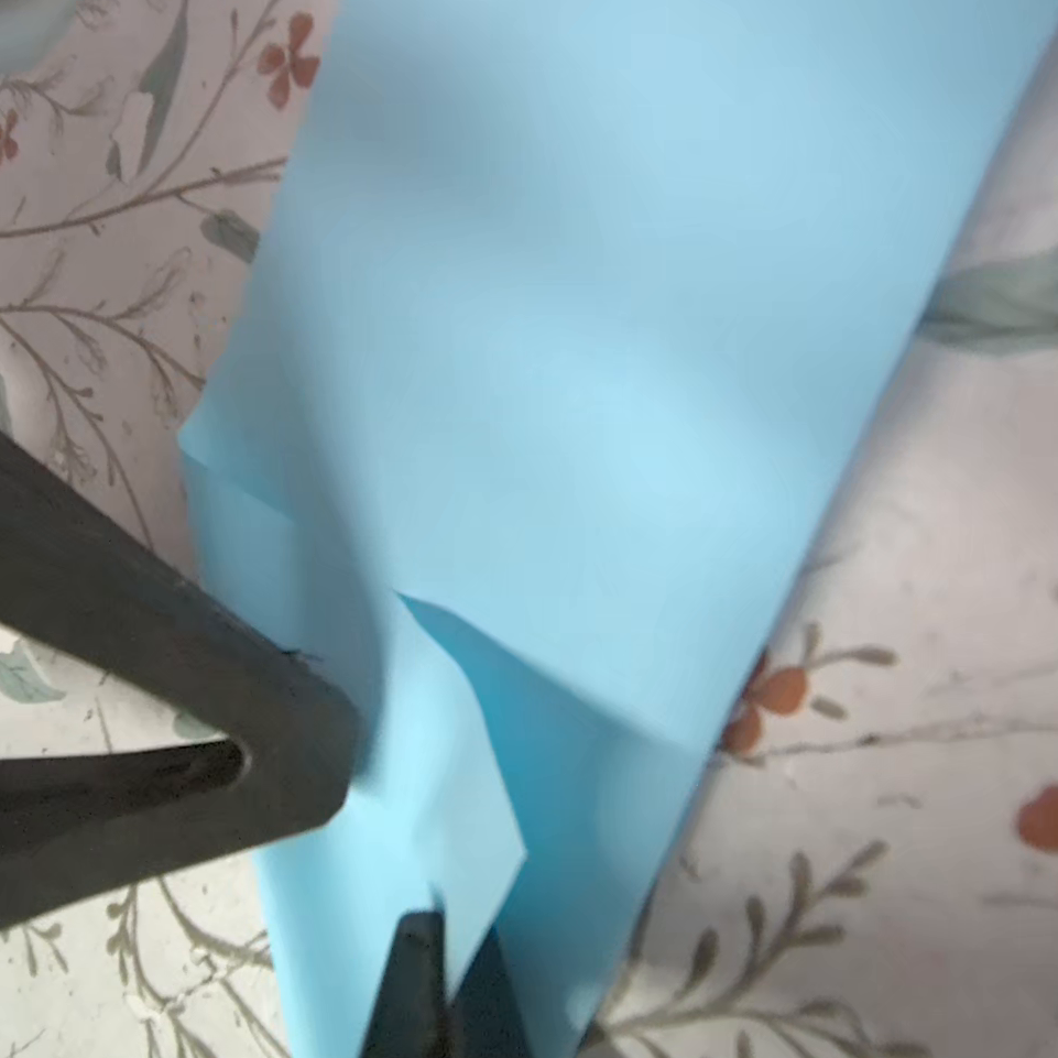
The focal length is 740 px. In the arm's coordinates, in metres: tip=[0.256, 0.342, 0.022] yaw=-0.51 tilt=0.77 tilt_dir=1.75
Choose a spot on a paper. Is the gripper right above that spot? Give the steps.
Paper: at (656, 124)
Spot straight below the gripper: (464, 941)
Error right in the picture ≈ 0.030 m
Error up in the picture ≈ 0.096 m
Picture right, in the arm's axes = (cos(yaw), sin(yaw)) = (cos(-0.51), sin(-0.51)) = (0.873, -0.488)
Picture up, in the arm's axes = (-sin(yaw), cos(yaw)) = (0.488, 0.873)
Move = error right * picture right + error up * picture up = 0.030 * (0.873, -0.488) + 0.096 * (0.488, 0.873) = (0.073, 0.069) m
New position = tip + move = (0.256, 0.342) + (0.073, 0.069) = (0.329, 0.411) m
Distance to move = sqrt(0.073^2 + 0.069^2) = 0.100 m
Lined up (within 0.02 m)? 0.100 >= 0.02, so no
